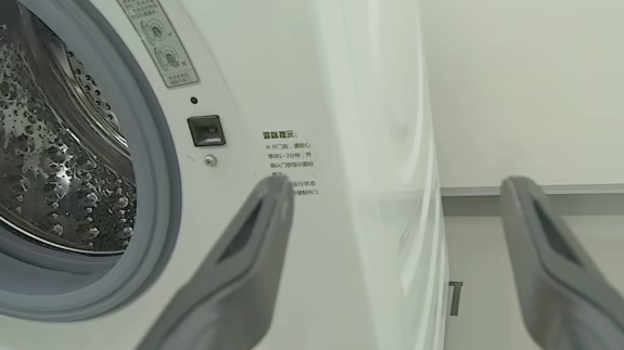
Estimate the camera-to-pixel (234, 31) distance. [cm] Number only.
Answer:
27.6
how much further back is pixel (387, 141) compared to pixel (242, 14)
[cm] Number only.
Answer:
12.8
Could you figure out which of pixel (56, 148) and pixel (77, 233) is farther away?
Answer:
pixel (56, 148)
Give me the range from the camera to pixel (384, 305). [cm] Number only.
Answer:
36.2
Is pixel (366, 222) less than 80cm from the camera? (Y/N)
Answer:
Y
